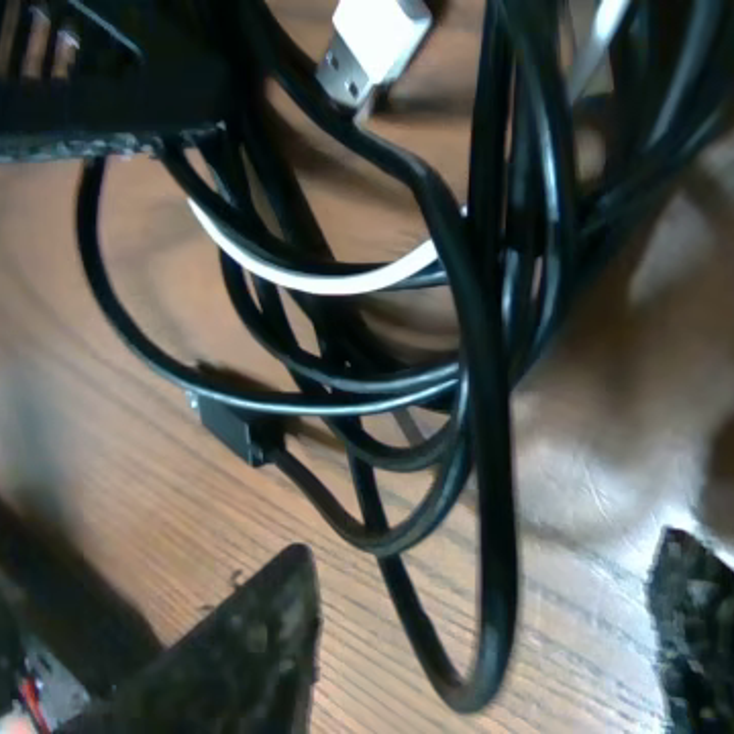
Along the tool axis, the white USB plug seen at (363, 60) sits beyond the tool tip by 5.5 cm.
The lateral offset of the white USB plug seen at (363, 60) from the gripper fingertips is 1.9 cm to the left.
